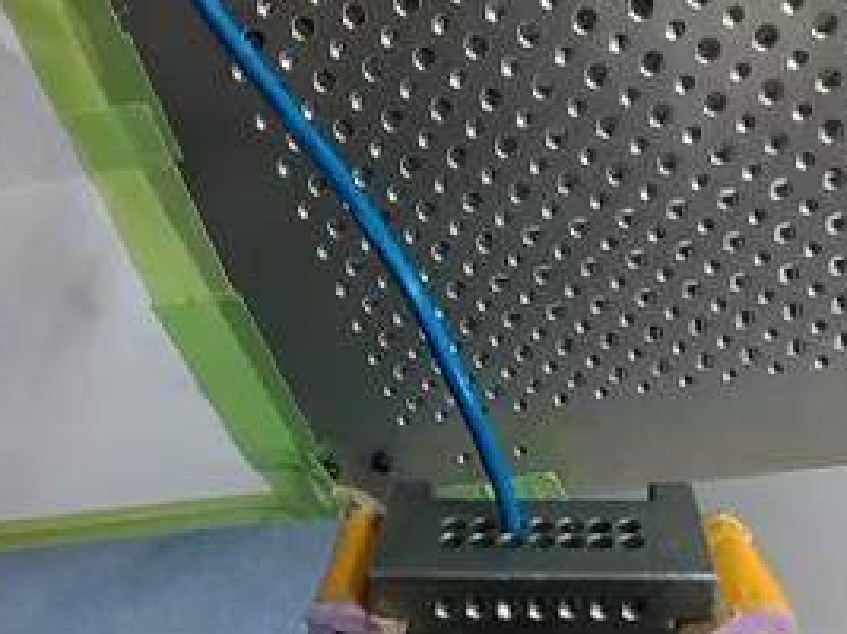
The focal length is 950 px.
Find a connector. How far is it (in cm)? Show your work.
Position in the image: (544, 556)
Edges: (369, 561), (715, 565)
Size in the image = √((715 - 369)² + (565 - 561)²) = 346 px
Actual size ≈ 4.5 cm
Distance from the camera = focal length · actual size / size in the image = 950 · 4.5 / 346 = 12.4 cm
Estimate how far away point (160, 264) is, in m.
0.423
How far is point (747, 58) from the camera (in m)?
0.342
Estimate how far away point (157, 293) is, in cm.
43.3
